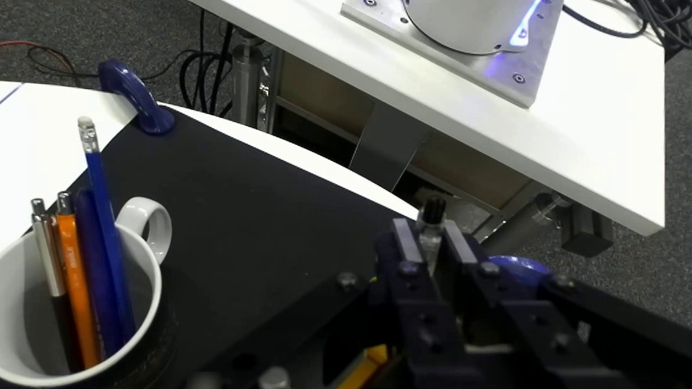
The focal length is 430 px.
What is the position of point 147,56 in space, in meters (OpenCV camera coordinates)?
(-0.647, -0.450, 1.385)

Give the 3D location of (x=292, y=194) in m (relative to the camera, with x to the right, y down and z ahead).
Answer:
(-0.050, 0.000, 0.397)

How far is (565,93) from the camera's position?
53.7 cm

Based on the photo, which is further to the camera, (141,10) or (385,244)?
(141,10)

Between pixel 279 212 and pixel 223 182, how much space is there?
59mm

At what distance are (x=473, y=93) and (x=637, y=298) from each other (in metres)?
1.220

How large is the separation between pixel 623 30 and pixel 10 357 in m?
0.802

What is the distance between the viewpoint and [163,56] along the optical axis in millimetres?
1399

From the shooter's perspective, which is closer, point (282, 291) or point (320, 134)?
point (282, 291)

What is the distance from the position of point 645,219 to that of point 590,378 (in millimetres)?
474

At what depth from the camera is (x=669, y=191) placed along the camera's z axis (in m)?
1.633

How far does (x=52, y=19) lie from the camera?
1374 millimetres

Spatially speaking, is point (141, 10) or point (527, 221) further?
point (141, 10)

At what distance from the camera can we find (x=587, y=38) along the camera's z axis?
0.615 meters

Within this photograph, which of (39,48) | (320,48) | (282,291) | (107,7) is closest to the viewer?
(282,291)

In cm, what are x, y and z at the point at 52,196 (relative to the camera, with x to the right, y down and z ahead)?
(-23.9, 0.1, 34.5)

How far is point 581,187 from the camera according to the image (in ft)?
1.524

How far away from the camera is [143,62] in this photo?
1365 millimetres

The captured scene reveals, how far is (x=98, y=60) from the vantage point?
1.332 meters

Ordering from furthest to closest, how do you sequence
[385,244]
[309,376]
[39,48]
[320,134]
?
1. [39,48]
2. [320,134]
3. [385,244]
4. [309,376]

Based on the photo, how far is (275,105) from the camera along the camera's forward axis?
850 mm

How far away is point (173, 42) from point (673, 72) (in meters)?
2.252

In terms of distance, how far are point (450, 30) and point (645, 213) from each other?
0.291 m
